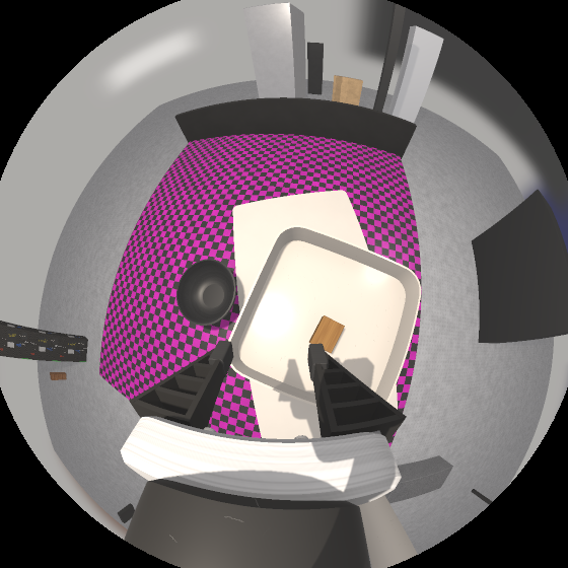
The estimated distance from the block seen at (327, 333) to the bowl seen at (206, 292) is 26.7 cm.
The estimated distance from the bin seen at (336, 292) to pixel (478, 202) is 241.9 cm.
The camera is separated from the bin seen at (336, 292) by 37.5 cm.
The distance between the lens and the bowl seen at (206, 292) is 39.2 cm.
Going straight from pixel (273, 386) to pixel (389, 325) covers 26.5 cm.
